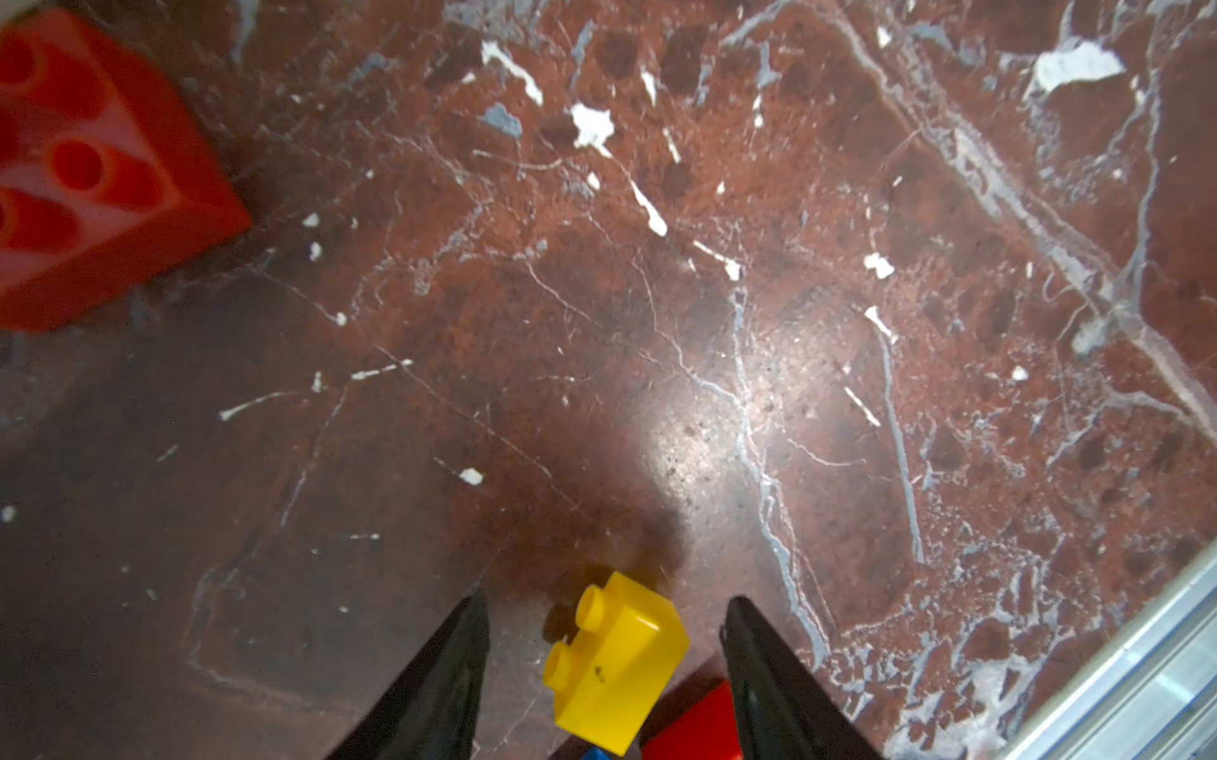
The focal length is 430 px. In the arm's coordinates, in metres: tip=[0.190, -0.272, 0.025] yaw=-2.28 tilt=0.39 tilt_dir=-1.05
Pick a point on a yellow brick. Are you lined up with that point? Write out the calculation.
Yellow brick: at (616, 663)
Going straight down, the gripper lands at: (598, 601)
Gap right in the picture ≈ 0.004 m
Gap up in the picture ≈ -0.012 m
Picture right, in the arm's axes = (cos(yaw), sin(yaw)) = (cos(-2.28), sin(-2.28)) = (-0.651, -0.759)
Picture up, in the arm's axes = (-sin(yaw), cos(yaw)) = (0.759, -0.651)
Move = gap right * picture right + gap up * picture up = 0.004 * (-0.651, -0.759) + (-0.012) * (0.759, -0.651) = (-0.012, 0.005) m
Target = tip + move = (0.190, -0.272) + (-0.012, 0.005) = (0.178, -0.267) m
Length of the move = sqrt((-0.012)^2 + 0.005^2) = 0.013 m
Lined up (within 0.02 m)? 0.013 < 0.02, so yes
